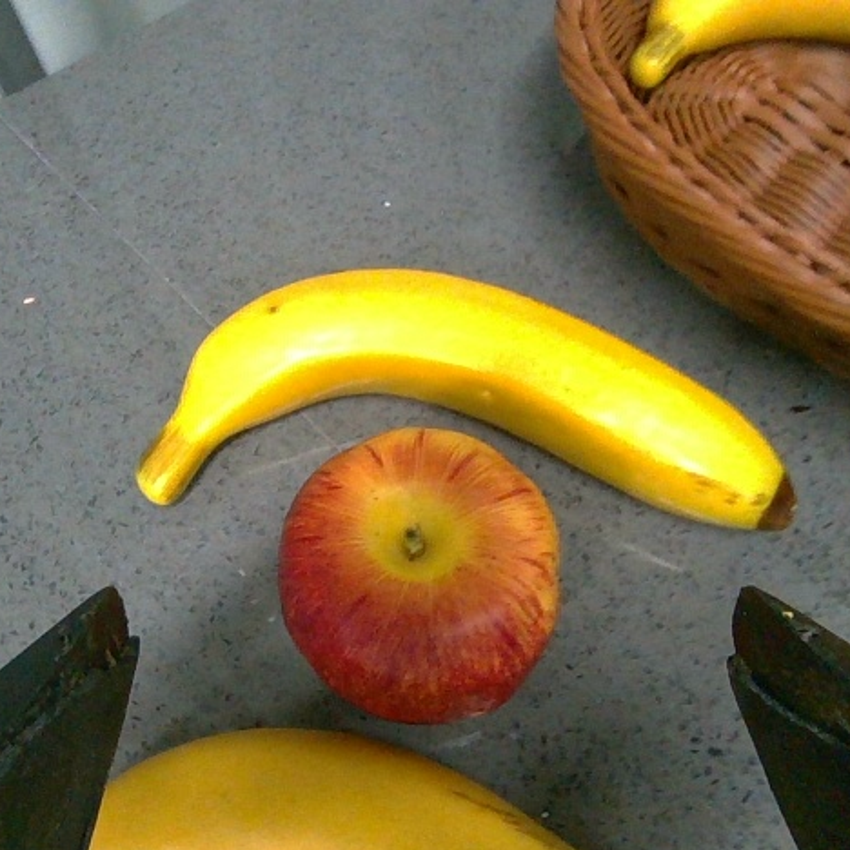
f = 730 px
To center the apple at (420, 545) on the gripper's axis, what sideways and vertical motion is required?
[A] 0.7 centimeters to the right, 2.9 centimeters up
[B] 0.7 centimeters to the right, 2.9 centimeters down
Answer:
B
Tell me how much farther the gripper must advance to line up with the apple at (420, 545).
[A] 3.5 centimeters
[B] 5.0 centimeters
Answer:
B
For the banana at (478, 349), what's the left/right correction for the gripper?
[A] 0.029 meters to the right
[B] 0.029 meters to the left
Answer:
A
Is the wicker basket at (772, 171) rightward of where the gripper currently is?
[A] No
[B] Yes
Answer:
B
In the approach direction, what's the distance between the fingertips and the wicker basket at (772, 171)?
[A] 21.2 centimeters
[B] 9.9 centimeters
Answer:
A
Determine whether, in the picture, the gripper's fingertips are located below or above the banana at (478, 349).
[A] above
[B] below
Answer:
B
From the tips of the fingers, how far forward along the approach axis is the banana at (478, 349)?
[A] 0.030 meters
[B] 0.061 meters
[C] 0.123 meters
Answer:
C
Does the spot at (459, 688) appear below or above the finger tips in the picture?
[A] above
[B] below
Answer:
B
